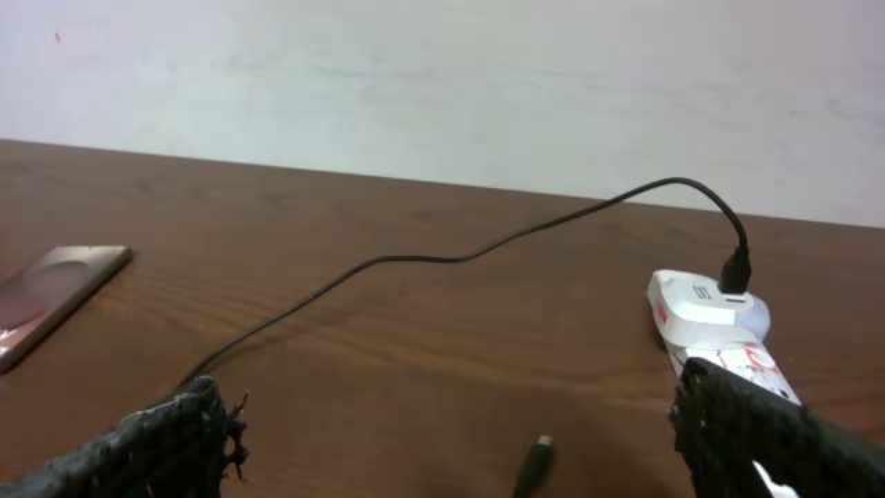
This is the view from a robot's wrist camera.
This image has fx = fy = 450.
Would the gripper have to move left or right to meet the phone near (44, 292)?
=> Left, that's it.
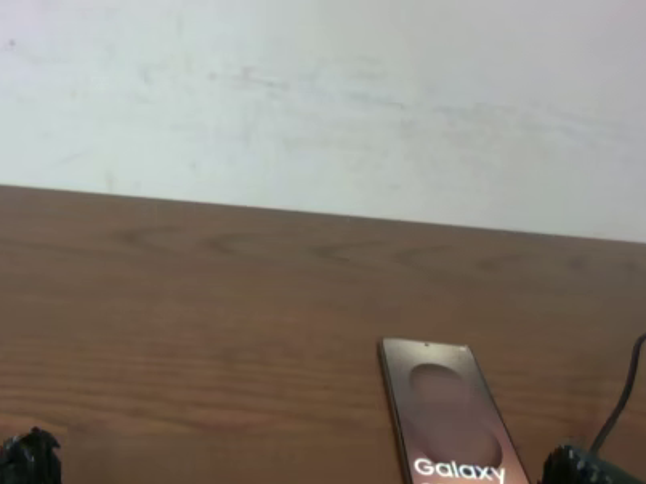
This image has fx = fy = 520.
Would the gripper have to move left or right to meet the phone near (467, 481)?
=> Right, that's it.
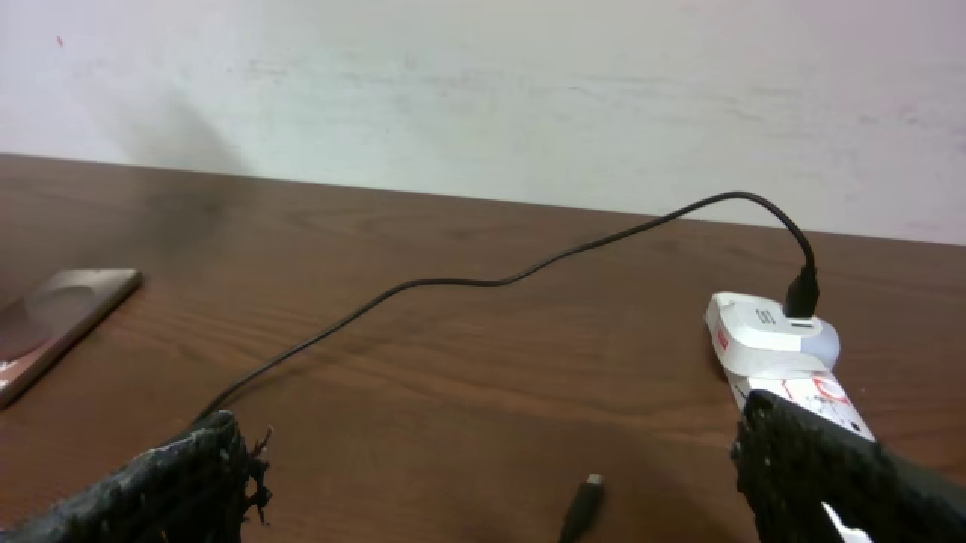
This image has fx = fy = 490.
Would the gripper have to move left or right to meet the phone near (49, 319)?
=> Left, that's it.
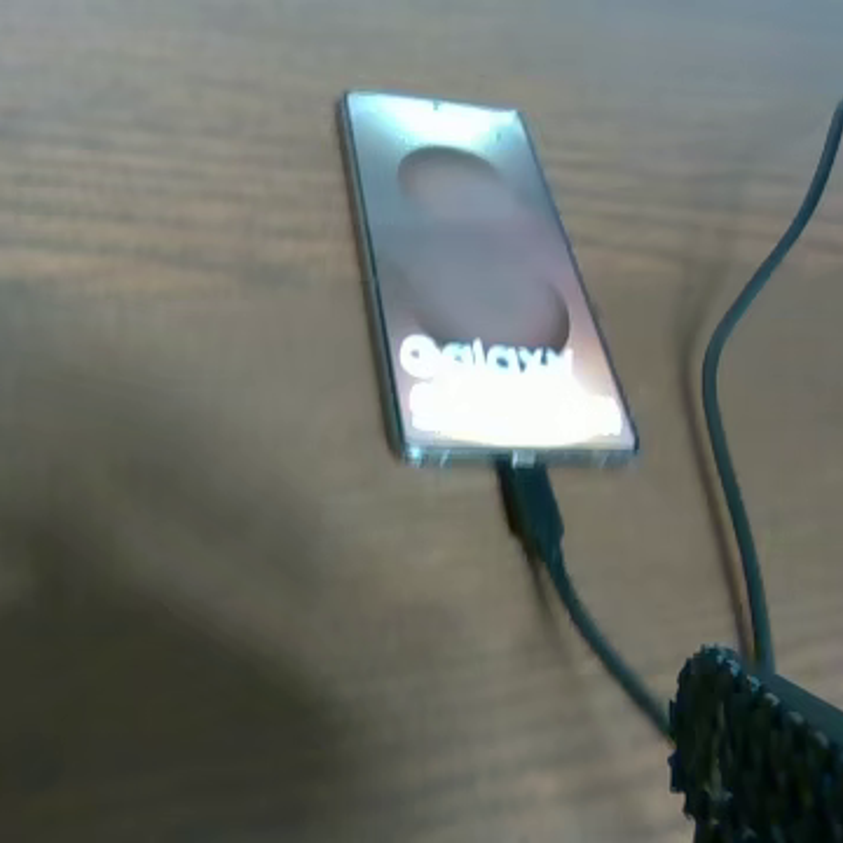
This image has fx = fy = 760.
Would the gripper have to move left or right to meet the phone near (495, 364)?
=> Right, that's it.
